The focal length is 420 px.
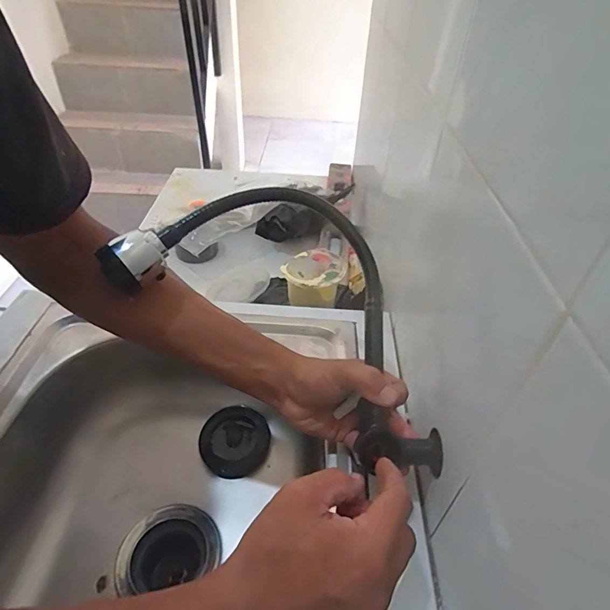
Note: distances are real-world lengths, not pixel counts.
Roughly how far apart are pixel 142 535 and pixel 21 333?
282 mm

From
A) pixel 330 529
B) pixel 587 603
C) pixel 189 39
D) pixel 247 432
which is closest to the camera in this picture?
pixel 330 529

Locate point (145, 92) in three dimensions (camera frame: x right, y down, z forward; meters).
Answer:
(-0.841, -1.116, 2.204)

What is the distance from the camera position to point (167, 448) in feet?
1.79

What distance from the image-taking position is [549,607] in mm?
317

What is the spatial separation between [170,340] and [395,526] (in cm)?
25.6

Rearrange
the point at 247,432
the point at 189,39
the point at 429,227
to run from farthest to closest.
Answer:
1. the point at 189,39
2. the point at 429,227
3. the point at 247,432

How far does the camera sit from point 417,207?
2.962ft

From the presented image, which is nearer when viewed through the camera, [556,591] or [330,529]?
[330,529]

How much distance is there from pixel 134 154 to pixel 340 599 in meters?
2.26

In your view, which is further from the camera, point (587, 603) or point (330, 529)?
point (587, 603)

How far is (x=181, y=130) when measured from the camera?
2.09m

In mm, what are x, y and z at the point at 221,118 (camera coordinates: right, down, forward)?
(-510, -1133, 2547)

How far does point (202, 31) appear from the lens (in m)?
2.03

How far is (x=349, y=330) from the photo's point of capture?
1.793 ft

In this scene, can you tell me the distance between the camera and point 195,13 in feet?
6.19

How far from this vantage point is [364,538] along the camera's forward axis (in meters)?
0.24

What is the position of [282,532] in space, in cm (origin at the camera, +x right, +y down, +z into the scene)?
(-1.3, 13.1, 24.1)

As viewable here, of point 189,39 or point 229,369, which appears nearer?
point 229,369

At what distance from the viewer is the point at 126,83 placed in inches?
88.21

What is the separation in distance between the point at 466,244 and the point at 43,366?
758 millimetres

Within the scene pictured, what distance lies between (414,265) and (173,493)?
2.180 ft

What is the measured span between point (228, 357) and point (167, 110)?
7.084ft
